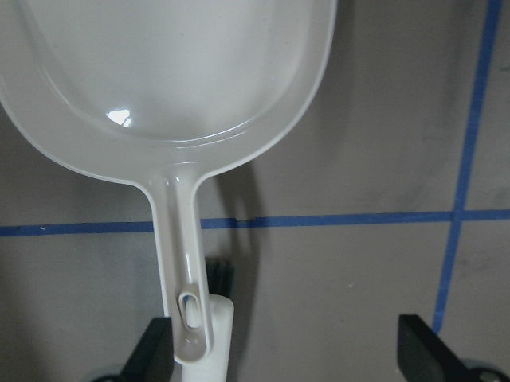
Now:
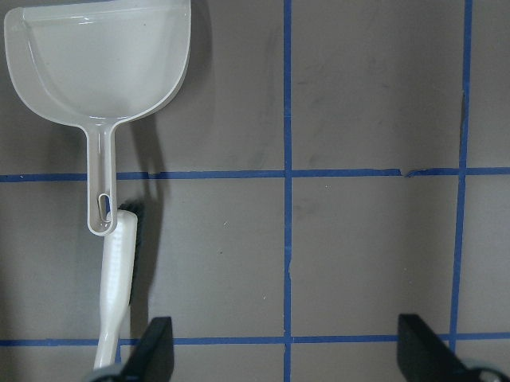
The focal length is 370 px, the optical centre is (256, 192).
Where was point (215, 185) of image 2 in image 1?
[340, 235]
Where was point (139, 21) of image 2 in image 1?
out of view
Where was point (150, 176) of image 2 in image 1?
[239, 223]
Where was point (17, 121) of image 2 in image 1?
[19, 145]
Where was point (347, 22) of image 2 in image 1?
out of view
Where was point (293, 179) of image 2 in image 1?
[464, 223]
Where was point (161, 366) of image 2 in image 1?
on the gripper
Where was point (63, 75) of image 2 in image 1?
[84, 66]
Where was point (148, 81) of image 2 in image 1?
[235, 73]
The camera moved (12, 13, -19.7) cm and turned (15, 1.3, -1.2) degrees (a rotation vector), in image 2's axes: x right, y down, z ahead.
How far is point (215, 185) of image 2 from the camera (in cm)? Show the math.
Same point in image 1: (340, 235)
Lens distortion: small
Corrected for the turn = (340, 235) rotated by (-15, -1.3, 1.2) degrees = (335, 340)
Shift in y = 340 - 185 = 155 px
Pixels from centre = 340 - 192 = 148 px
Depth = (focal length × move down - pixels from centre × move ahead) / shift = (370 × 13 - 148 × (-19.7)) / 155 = (4810 - (-2915.6)) / 155 = 7725.6 / 155 = 49.8 cm
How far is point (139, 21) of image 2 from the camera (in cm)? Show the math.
Same point in image 1: out of view, so can't triangulate
Depth by eye ≈ 47.3 cm
